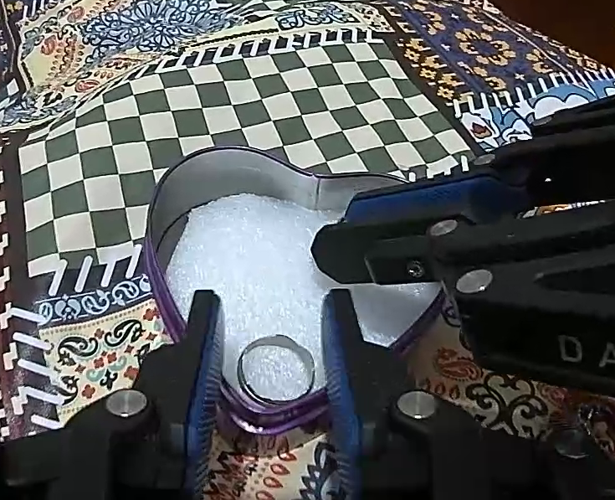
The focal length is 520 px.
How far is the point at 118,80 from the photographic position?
0.237 m

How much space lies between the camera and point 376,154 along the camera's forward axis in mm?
231

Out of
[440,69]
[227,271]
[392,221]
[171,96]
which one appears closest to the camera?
[392,221]

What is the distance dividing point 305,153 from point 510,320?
0.159 metres

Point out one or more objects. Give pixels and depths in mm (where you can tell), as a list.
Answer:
- plain silver ring [279, 368]
- heart-shaped tin [191, 173]: 177 mm

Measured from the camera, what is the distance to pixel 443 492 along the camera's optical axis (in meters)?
0.065

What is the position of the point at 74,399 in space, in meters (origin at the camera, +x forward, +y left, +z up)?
(0.157, 0.077, -0.053)

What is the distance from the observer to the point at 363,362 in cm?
9.7

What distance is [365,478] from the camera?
74 millimetres

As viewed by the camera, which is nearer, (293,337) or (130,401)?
(130,401)

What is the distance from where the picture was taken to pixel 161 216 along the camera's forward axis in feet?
0.542

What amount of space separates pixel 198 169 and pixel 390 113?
11.3 cm

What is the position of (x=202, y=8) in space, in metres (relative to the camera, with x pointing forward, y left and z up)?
(0.351, 0.079, 0.180)

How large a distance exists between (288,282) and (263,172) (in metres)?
0.045

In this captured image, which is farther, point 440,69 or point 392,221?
point 440,69

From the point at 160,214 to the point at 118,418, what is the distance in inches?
3.83

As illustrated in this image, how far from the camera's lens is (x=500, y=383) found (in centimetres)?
16.7

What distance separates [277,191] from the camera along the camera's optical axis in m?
0.189
